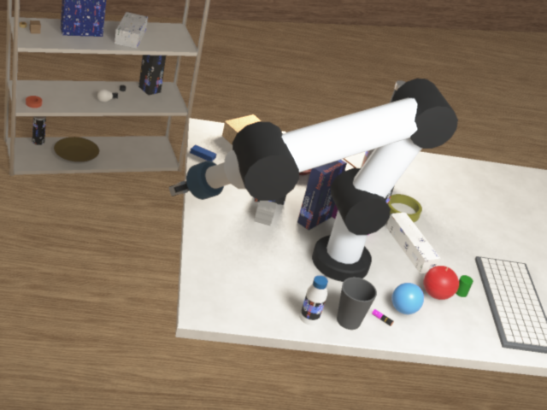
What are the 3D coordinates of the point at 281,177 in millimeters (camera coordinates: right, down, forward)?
(15, -51, 1613)

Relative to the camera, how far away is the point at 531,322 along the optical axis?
79.04 inches

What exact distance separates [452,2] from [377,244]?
389.1 cm

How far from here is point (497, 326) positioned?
1.977m

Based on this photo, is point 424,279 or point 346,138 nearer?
point 346,138

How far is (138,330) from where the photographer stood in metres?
3.073

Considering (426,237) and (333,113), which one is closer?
(426,237)

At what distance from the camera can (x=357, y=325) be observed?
1.883 meters

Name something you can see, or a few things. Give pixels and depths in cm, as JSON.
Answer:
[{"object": "cube", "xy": [265, 212], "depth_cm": 210.6}, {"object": "box", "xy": [320, 195], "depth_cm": 208.4}]

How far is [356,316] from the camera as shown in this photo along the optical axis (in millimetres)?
1859

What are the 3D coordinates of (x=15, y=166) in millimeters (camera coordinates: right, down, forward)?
(-1063, -160, 3661)

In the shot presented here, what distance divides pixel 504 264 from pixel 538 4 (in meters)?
4.202

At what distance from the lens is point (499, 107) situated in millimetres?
5023

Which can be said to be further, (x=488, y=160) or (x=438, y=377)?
(x=488, y=160)

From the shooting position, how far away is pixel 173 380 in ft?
9.597

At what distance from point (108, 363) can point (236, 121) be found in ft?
3.359

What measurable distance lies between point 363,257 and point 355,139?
416 millimetres

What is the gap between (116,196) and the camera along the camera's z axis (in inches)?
144.11
